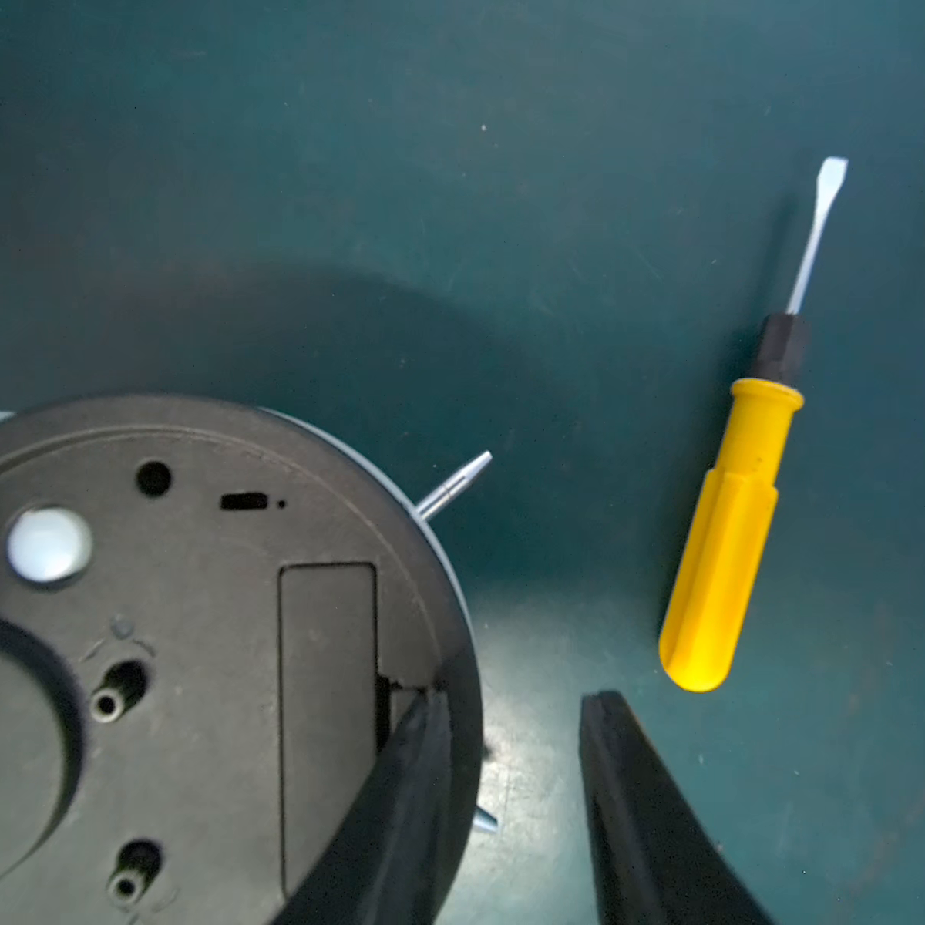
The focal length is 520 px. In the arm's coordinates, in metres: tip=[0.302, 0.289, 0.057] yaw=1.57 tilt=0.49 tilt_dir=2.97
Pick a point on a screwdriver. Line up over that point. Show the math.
Screwdriver: at (717, 566)
Spot straight below the gripper: (490, 635)
Gap right in the image: about 0.060 m
Gap up in the image: about 0.020 m
Image right, in the arm's axes = (cos(yaw), sin(yaw)) = (cos(1.57), sin(1.57)) = (0.001, 1.000)
Image up, in the arm's axes = (-sin(yaw), cos(yaw)) = (-1.000, 0.001)
Move = gap right * image right + gap up * image up = 0.060 * (0.001, 1.000) + 0.020 * (-1.000, 0.001) = (-0.020, 0.060) m
Goal = tip + move = (0.302, 0.289) + (-0.020, 0.060) = (0.282, 0.349) m
Length of the move = sqrt((-0.020)^2 + 0.060^2) = 0.063 m
Lined up to begin with (within 0.02 m)? 0.063 >= 0.02, so no
